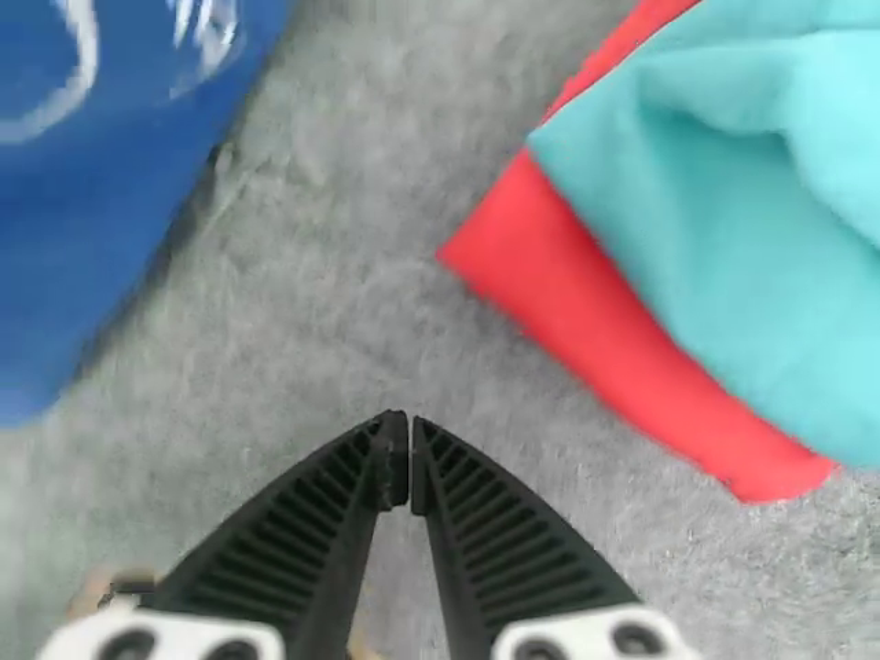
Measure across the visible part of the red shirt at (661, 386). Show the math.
True size: about 14.0 cm
Endpoints: (481, 203), (773, 499)
Apparent size = sqrt((773 - 481)^2 + (499 - 203)^2) = 416 px
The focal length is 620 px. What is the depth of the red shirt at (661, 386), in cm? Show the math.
Depth = focal length * true size / apparent size = 620 * 14.0 / 416 = 20.9 cm
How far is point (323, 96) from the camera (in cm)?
21.6
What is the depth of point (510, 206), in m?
0.198
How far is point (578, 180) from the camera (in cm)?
18.3
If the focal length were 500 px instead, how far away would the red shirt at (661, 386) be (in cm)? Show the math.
Depth = focal length * true size / apparent size = 500 * 14.0 / 416 = 16.8 cm
